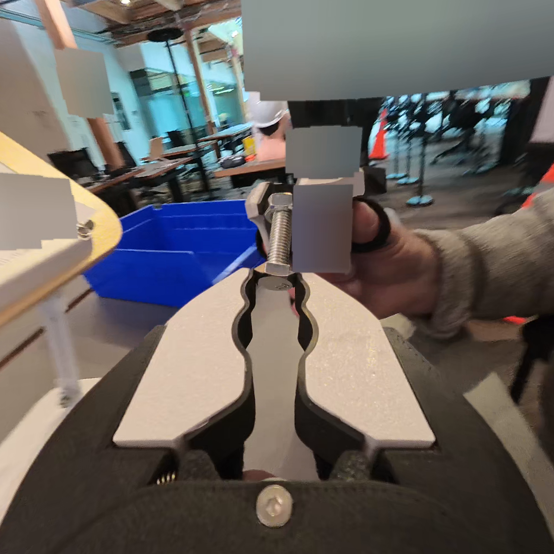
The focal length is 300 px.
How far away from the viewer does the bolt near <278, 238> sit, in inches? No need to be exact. Approximately 5 in.
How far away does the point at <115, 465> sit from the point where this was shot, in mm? Its depth is about 56 mm.
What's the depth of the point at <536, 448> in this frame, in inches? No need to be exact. It's roughly 8 in from the lens.
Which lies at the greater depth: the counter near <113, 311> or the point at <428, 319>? The counter near <113, 311> is more distant.
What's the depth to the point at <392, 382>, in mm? The camera is 73 mm from the point at <392, 382>.
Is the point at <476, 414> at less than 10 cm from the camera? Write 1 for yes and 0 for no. 1
